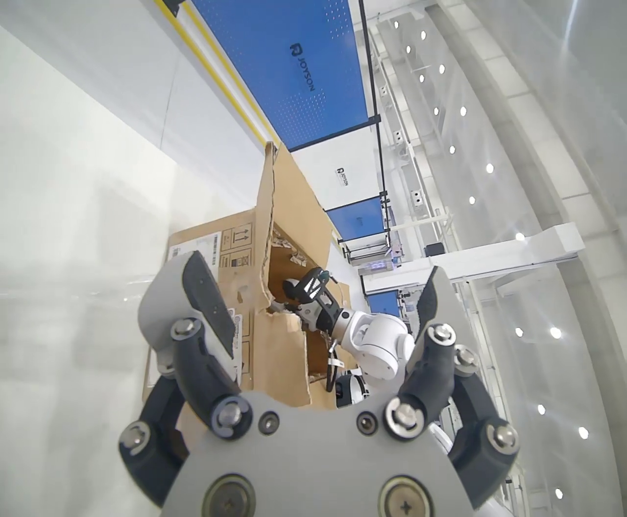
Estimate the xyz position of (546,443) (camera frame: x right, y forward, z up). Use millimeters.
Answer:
(5017, 4536, -4091)

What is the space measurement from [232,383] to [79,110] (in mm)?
399

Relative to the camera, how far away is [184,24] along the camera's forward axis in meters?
1.43

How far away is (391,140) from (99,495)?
7.93 meters

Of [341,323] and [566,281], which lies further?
[566,281]

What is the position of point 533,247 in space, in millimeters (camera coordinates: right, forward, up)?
(4317, 4500, 223)

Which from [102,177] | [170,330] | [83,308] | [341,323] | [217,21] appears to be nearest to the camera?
[170,330]

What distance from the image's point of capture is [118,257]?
0.942ft

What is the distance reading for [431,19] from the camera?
254.95 inches

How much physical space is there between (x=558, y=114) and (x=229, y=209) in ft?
22.00

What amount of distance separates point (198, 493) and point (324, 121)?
2635 millimetres

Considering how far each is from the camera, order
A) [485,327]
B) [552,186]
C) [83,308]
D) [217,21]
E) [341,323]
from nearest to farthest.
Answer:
[83,308] < [341,323] < [217,21] < [552,186] < [485,327]

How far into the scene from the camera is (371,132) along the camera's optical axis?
2.43 m

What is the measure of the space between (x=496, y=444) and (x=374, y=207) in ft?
12.66

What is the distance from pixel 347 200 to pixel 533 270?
4.82 meters

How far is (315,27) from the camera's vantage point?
155.4 centimetres

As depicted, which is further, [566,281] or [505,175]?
[505,175]

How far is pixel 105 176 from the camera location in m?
0.29

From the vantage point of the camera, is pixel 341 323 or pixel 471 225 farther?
pixel 471 225

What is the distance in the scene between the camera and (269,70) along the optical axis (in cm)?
181.3

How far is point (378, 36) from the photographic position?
273.78 inches

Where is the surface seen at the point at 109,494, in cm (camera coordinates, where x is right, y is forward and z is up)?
(-22.1, 21.6, -24.9)

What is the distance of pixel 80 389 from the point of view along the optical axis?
8.70 inches
